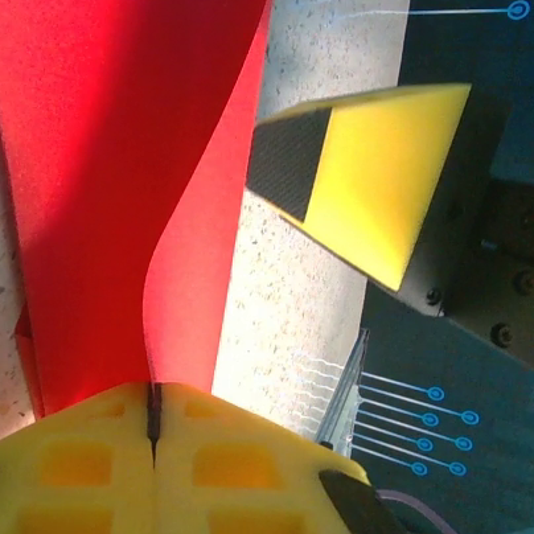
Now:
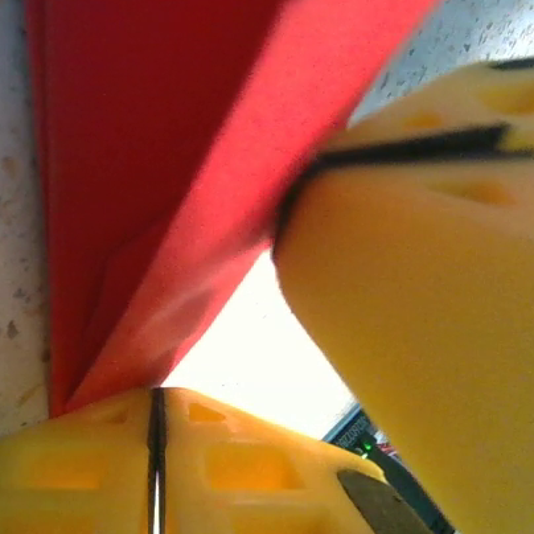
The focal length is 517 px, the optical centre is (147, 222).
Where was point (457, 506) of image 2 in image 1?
out of view
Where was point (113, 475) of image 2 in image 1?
on the gripper
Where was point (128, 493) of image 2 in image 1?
on the gripper
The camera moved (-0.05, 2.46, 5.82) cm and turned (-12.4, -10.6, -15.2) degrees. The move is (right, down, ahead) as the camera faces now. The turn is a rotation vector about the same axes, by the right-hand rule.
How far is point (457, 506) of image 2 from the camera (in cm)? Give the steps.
Match in image 1: out of view, so can't triangulate
Estimated depth ≈ 4.5 cm
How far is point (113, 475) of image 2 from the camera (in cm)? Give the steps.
Match in image 1: it moves with the camera, so can't triangulate
Estimated depth ≈ 6.1 cm
